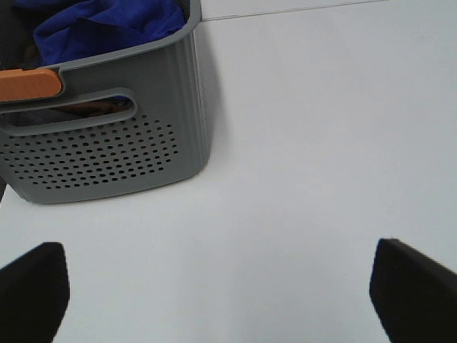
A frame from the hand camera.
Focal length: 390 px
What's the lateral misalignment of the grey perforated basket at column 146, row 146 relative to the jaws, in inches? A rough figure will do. Looks like 3 in left.
